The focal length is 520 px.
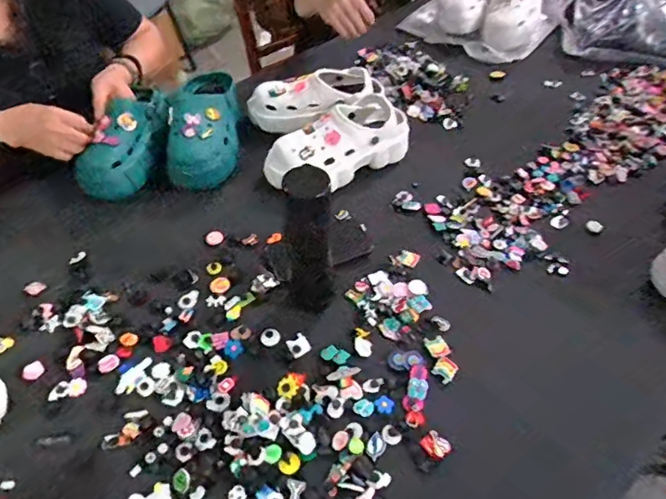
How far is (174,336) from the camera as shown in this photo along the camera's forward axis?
0.730 metres

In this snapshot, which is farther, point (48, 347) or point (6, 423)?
point (48, 347)

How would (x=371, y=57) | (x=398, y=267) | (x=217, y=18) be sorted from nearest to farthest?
1. (x=398, y=267)
2. (x=371, y=57)
3. (x=217, y=18)

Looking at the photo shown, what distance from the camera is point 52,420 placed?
65.8 cm

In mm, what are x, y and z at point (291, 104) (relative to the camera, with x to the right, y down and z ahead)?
(-79, -276, 985)

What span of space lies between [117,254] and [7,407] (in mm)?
271

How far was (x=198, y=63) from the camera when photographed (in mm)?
2587

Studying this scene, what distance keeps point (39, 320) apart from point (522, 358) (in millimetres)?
697

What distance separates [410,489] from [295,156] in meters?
0.533

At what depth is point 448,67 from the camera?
1.207 m

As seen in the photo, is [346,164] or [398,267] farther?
[346,164]

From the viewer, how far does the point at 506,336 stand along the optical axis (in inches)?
29.60

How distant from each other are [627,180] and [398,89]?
469 mm

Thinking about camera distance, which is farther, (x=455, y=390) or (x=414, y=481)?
(x=455, y=390)

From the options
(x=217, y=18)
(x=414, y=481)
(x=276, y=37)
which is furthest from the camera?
(x=217, y=18)

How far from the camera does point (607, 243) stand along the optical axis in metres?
0.843

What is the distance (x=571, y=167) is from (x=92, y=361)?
86.0 cm

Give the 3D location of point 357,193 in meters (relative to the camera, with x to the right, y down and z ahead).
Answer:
(0.043, -0.098, 0.908)

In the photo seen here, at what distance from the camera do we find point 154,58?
1.139m

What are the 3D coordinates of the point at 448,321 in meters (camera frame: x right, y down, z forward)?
(0.167, 0.105, 0.754)

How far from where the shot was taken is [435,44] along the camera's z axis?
1.222 metres

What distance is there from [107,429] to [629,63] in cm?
125.5

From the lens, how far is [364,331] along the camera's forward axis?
735 mm
